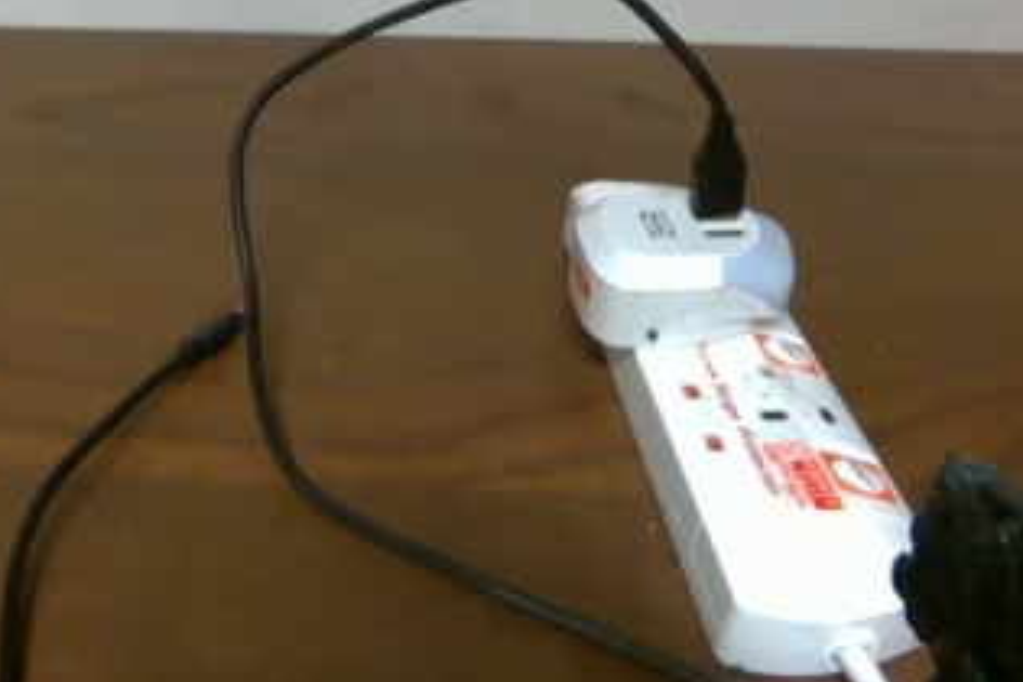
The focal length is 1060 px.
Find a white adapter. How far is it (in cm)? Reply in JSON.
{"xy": [774, 485], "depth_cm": 28.9}
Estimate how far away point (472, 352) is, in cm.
37.6
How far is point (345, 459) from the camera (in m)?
0.330
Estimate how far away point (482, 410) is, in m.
0.350
